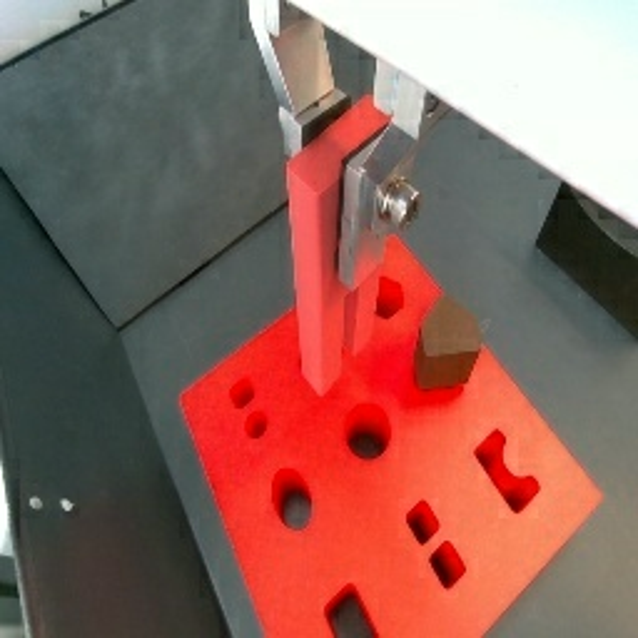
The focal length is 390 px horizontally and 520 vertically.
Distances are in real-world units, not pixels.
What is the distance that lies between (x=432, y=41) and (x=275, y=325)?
0.29m

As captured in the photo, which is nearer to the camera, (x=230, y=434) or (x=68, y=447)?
(x=68, y=447)

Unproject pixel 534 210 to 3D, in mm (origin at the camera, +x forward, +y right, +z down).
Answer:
(440, 254, -95)

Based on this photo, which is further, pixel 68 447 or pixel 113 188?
pixel 113 188

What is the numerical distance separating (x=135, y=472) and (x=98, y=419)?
0.04m

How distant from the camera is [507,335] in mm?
381

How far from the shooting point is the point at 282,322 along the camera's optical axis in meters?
0.35

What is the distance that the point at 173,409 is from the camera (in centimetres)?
38.2

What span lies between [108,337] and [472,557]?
362mm

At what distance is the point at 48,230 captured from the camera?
1.275ft

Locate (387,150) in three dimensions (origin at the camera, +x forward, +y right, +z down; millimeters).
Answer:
(115, 22, -38)

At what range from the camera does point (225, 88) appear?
17.02 inches

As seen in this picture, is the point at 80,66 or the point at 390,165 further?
the point at 80,66

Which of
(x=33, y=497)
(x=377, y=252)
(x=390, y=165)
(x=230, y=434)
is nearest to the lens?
(x=390, y=165)

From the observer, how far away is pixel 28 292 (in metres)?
0.32

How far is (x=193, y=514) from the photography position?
339 millimetres

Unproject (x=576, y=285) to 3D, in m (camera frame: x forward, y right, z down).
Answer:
(0.396, 0.272, -0.028)

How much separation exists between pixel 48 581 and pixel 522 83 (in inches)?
9.91

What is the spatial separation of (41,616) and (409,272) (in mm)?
314

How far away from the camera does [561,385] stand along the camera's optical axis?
355mm

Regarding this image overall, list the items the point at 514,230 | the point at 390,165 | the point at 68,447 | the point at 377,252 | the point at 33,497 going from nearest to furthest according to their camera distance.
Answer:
the point at 390,165 → the point at 377,252 → the point at 33,497 → the point at 68,447 → the point at 514,230

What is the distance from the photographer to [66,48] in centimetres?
37.2

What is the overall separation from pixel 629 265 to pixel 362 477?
0.921 feet
